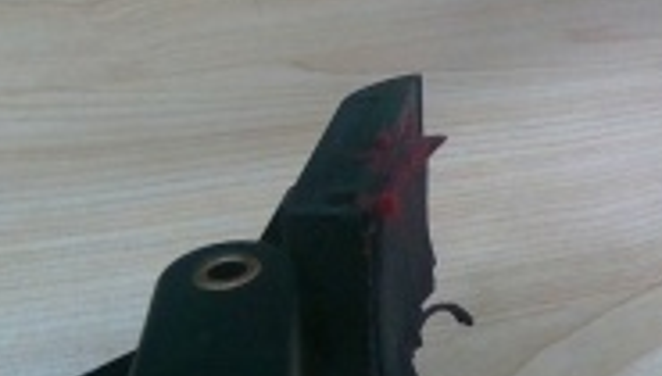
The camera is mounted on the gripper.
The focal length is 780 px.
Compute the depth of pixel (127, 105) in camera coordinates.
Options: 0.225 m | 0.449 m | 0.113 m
0.225 m
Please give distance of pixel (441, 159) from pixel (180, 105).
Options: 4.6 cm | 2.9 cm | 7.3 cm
7.3 cm
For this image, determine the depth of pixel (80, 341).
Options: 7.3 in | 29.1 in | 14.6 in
7.3 in
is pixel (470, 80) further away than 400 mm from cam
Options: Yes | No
No
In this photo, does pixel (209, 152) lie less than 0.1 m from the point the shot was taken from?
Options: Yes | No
No
